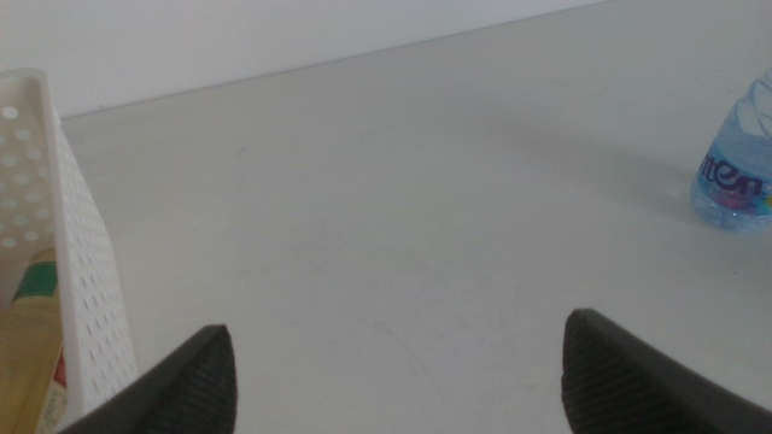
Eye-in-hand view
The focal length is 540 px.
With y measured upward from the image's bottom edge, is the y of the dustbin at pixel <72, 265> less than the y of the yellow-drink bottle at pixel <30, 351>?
no
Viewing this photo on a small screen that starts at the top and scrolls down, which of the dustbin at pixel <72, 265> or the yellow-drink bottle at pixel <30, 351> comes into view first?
the dustbin
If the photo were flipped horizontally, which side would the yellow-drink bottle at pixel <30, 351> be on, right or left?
right
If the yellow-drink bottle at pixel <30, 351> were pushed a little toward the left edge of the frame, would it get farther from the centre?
yes
